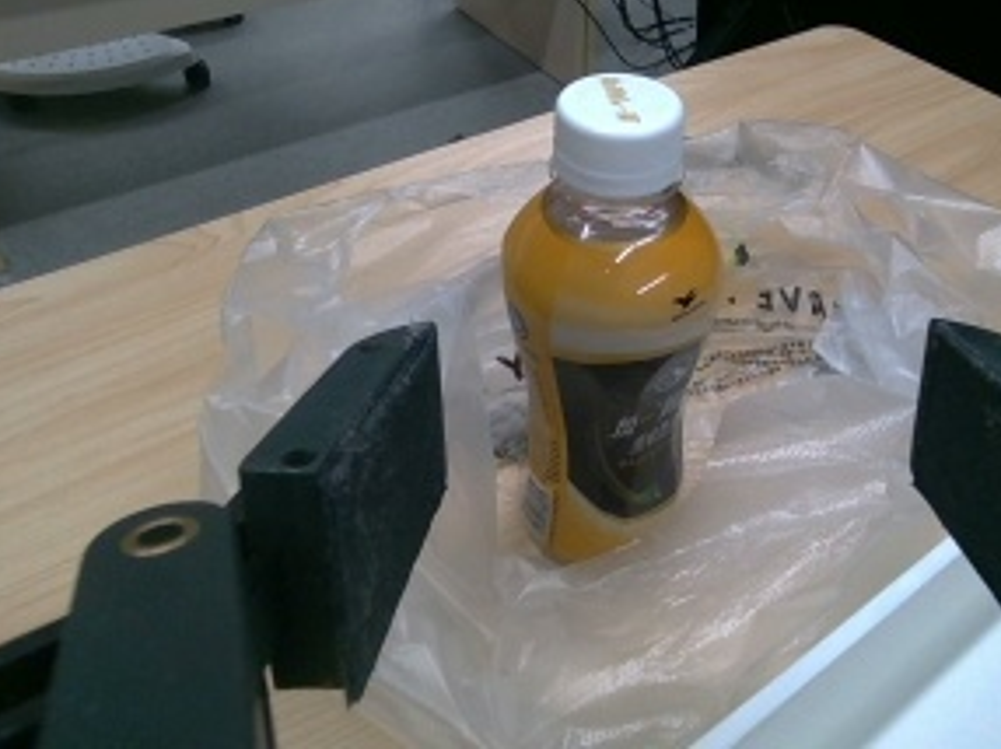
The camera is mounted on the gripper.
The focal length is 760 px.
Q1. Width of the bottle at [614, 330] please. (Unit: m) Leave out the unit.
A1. 0.051

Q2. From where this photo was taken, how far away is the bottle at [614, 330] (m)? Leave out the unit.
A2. 0.182

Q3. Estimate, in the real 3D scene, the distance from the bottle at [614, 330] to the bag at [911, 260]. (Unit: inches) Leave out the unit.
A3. 7.4

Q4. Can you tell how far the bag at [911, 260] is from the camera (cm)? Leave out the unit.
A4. 31.6

